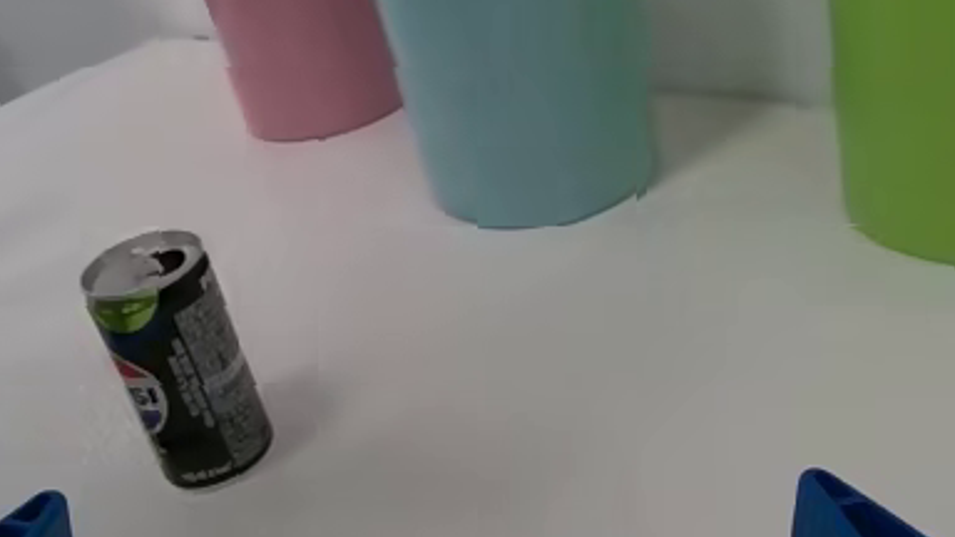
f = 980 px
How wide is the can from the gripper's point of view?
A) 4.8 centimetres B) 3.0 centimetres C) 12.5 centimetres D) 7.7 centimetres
A)
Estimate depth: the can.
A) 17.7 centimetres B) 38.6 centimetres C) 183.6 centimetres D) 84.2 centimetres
B)
